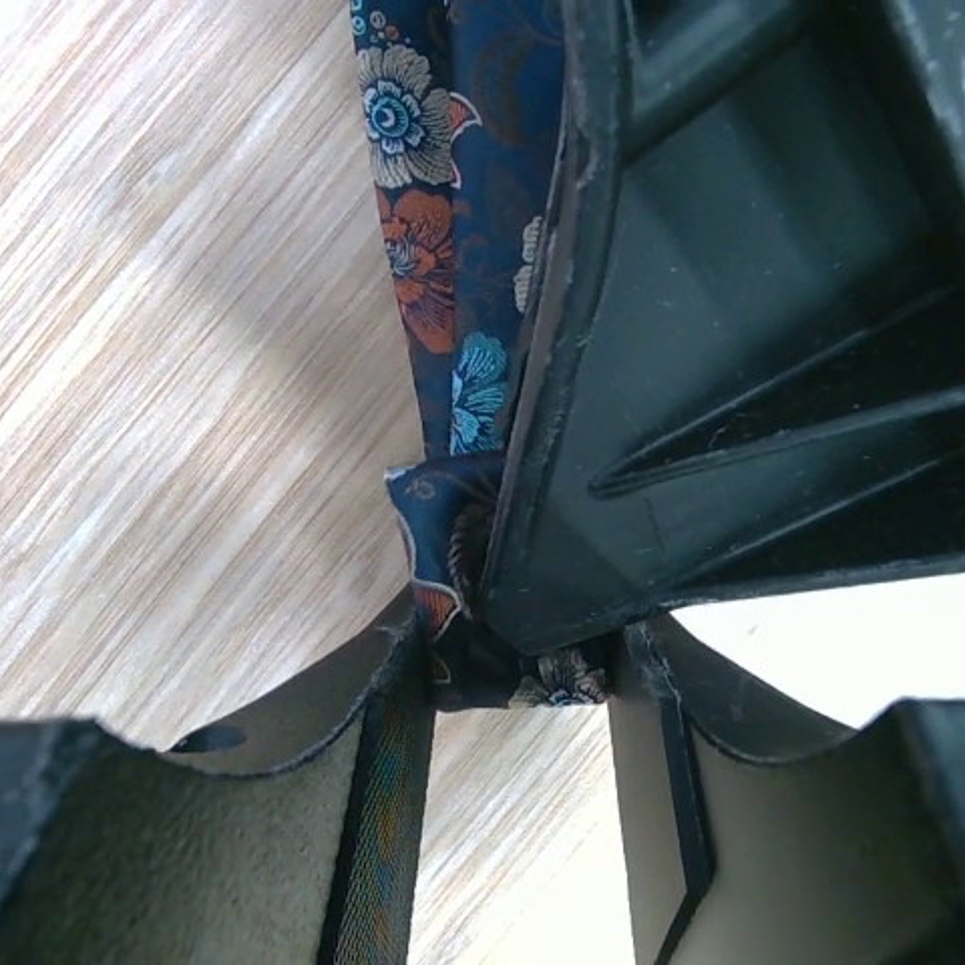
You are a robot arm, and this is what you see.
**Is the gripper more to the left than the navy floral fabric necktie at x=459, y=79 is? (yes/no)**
no

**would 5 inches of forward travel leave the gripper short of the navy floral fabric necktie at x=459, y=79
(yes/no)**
no

